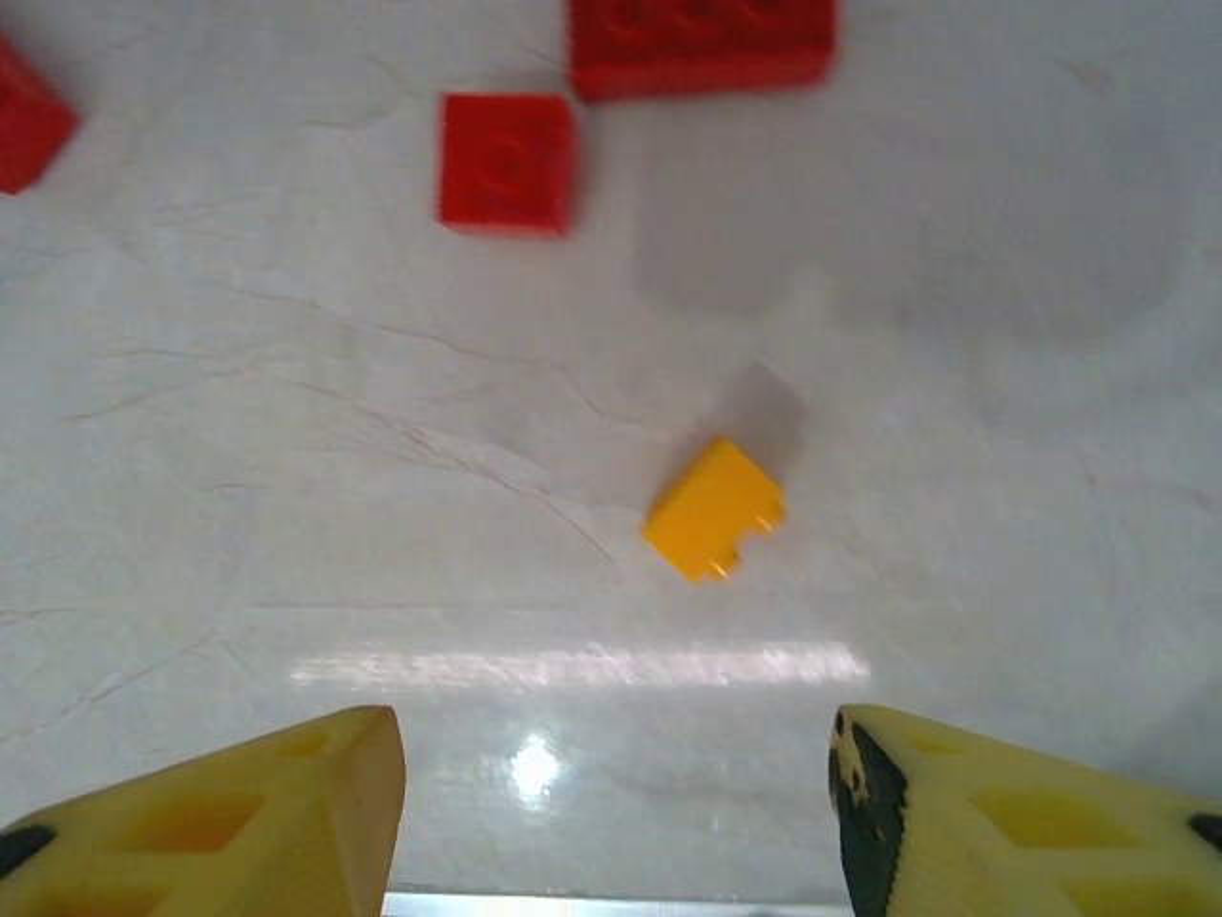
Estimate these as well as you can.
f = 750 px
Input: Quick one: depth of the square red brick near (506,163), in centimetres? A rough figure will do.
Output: 18 centimetres.
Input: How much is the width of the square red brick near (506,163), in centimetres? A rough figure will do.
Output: 3 centimetres.
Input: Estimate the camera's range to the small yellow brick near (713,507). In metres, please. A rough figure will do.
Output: 0.18 metres.
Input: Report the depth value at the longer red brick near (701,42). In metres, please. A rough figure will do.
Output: 0.18 metres.
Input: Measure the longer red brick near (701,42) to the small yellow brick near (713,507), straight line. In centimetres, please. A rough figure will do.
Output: 11 centimetres.
